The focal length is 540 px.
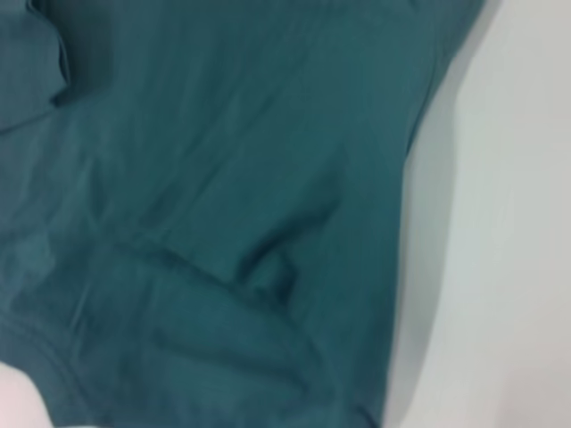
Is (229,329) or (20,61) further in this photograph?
(20,61)

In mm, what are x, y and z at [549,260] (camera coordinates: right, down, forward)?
(122, 21, 257)

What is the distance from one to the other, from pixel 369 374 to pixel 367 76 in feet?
0.55

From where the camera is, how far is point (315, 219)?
29.5 centimetres

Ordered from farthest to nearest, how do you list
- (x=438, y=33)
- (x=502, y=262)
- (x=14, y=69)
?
(x=14, y=69) > (x=438, y=33) > (x=502, y=262)

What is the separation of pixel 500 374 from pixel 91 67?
317 millimetres

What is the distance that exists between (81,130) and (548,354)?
0.991ft

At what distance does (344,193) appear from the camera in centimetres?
29.6

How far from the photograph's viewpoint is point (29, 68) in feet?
1.28

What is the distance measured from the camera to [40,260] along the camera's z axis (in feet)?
1.09

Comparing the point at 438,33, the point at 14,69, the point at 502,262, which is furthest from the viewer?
the point at 14,69

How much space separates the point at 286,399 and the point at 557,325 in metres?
0.13

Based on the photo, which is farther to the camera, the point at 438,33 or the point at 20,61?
the point at 20,61

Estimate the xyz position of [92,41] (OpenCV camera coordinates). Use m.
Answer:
(-0.139, -0.123, 0.383)

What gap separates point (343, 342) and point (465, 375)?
5.8 centimetres

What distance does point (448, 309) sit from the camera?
10.36 inches

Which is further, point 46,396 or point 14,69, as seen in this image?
point 14,69

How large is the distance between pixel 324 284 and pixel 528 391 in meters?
0.11

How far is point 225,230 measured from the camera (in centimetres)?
30.6

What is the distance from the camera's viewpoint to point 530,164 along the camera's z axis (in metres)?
0.27

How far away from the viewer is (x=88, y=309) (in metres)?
0.32

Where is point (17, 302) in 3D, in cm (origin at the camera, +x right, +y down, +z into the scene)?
(-16.4, 5.2, 32.7)

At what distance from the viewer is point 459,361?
25.5 cm
